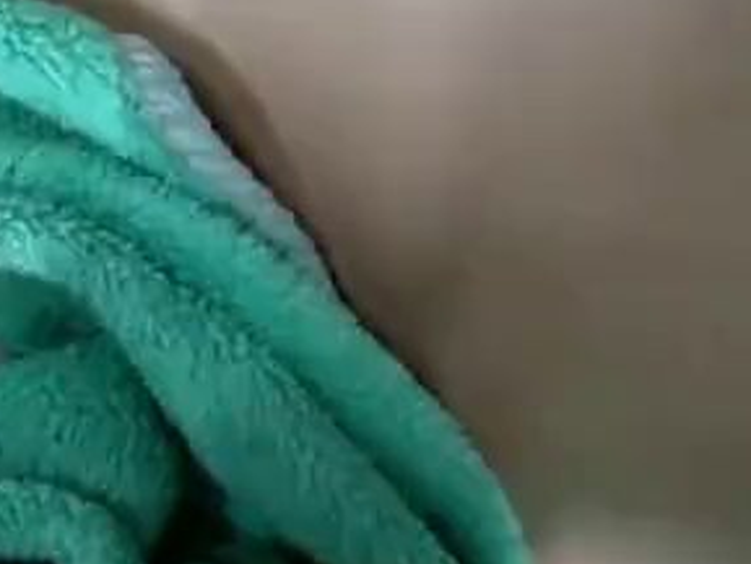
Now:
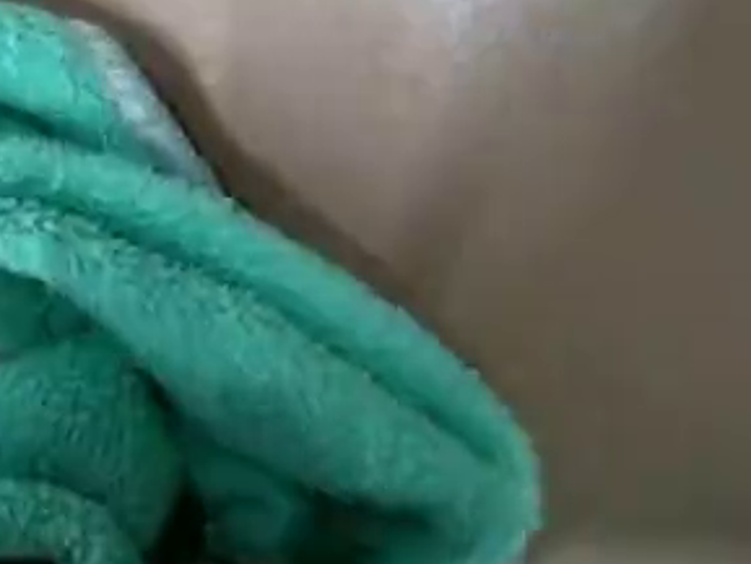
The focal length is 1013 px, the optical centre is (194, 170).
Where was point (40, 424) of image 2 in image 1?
moved
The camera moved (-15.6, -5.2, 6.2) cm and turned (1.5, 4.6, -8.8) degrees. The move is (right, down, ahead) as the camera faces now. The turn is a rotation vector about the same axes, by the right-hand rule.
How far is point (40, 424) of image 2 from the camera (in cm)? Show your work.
In image 1: it moved, so can't triangulate
Estimated depth ≈ 11.8 cm
